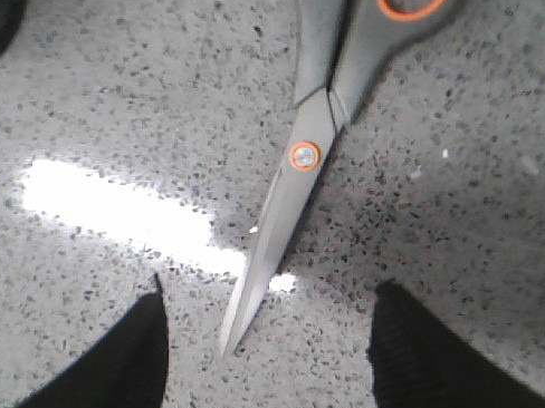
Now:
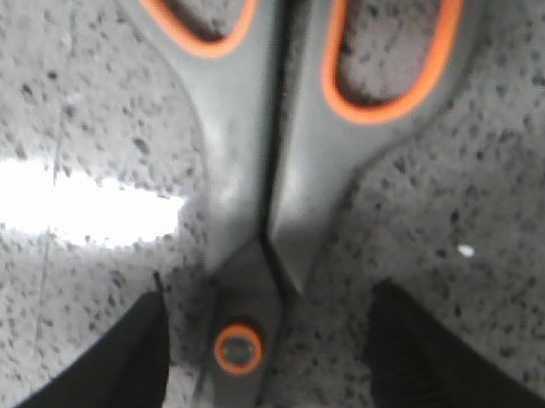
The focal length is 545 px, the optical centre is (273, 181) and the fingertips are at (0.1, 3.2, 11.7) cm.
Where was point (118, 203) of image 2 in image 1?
[239, 66]
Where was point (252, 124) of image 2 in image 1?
[332, 13]
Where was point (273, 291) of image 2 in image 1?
[330, 123]
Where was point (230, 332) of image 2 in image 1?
[300, 145]
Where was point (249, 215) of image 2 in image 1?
[321, 71]
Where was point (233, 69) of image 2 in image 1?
out of view
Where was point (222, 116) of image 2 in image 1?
[314, 7]
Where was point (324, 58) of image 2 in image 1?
out of view
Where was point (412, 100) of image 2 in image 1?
[429, 9]
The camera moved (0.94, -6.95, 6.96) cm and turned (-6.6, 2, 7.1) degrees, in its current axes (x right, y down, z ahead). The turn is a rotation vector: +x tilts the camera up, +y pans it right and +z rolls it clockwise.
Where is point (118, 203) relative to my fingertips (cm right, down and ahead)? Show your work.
In image 1: (239, 66)
Lens distortion: small
Corrected for the turn = (239, 66) rotated by (6.6, -2, -7.1) degrees = (200, 5)
Disparity in y = 5 - 203 = -198 px
Pixels from centre = 5 - 181 = -176 px
Depth = (focal length * move down - pixels from centre * move ahead) / disparity = (545 * (-6.95) - (-176) * 6.96) / (-198) = (-3787.75 - (-1224.96)) / (-198) = -2562.79 / (-198) = 12.9 cm
Right of the camera = (x - centre x) * depth / focal length = (118 - 273) * 12.9 / 545 = -3.7 cm
Down from the camera = (y - centre y) * depth / focal length = (203 - 181) * 12.9 / 545 = 0.5 cm
Offset = (right, down, depth) - fingertips = (-3.7, 0.5, 12.9) - (0.1, 3.2, 11.7) = (-3.8, -2.7, 1.2) cm
Between the fingers? no
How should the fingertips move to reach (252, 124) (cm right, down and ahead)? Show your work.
In image 1: (332, 13)
Lens distortion: small
Corrected for the turn = (332, 13) rotated by (6.6, -2, -7.1) degrees = (289, -63)
Disparity in y = -63 - 124 = -187 px
Pixels from centre = -63 - 181 = -244 px
Depth = (focal length * move down - pixels from centre * move ahead) / disparity = (545 * (-6.95) - (-244) * 6.96) / (-187) = (-3787.75 - (-1698.24)) / (-187) = -2089.51 / (-187) = 11.2 cm
Right of the camera = (x - centre x) * depth / focal length = (252 - 273) * 11.2 / 545 = -0.4 cm
Down from the camera = (y - centre y) * depth / focal length = (124 - 181) * 11.2 / 545 = -1.2 cm
Offset = (right, down, depth) - fingertips = (-0.4, -1.2, 11.2) - (0.1, 3.2, 11.7) = (-0.5, -4.4, -0.5) cm
Between the fingers? no
